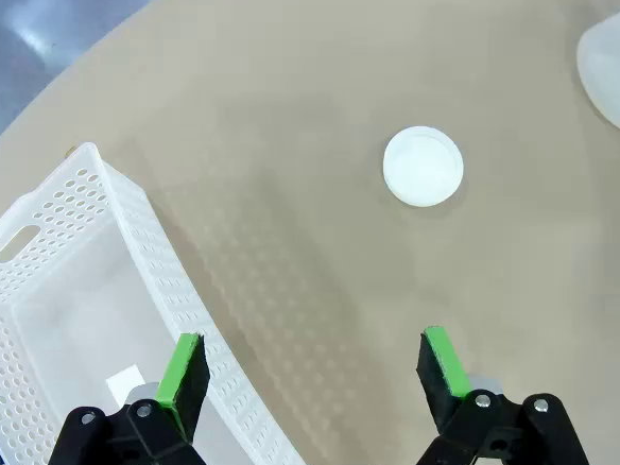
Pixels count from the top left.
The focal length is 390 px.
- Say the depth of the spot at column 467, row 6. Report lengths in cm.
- 26.7 cm
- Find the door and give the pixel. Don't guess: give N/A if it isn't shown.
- N/A
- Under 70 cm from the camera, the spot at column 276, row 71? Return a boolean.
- true
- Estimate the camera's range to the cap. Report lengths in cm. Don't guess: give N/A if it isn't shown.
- 24.7 cm
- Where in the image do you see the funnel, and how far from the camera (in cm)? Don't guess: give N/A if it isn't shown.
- N/A
